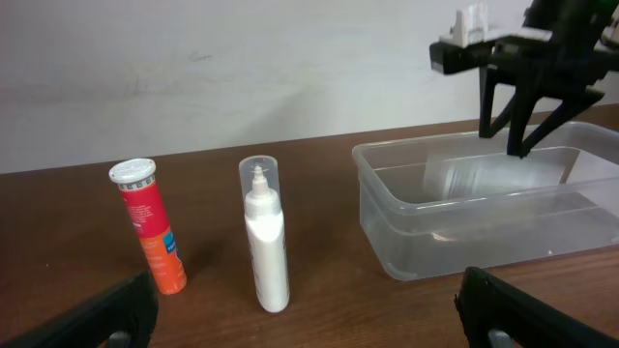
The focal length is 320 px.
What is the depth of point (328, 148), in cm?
60.3
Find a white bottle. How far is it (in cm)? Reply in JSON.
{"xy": [263, 207], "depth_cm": 23.9}
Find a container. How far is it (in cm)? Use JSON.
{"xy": [467, 206], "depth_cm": 26.6}
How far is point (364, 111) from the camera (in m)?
0.649
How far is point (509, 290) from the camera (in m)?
0.075
